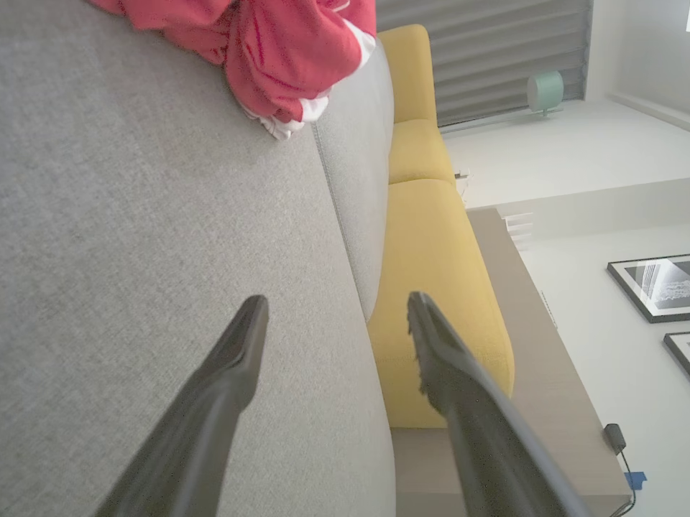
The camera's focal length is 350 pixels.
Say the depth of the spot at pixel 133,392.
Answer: Around 142 millimetres
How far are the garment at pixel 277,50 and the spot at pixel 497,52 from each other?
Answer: Around 3820 millimetres
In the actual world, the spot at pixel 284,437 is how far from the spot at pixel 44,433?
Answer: Around 165 millimetres
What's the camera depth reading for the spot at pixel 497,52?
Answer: Around 3257 millimetres
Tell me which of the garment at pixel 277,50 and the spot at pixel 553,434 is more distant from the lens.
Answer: The spot at pixel 553,434
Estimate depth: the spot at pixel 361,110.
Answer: Around 934 millimetres
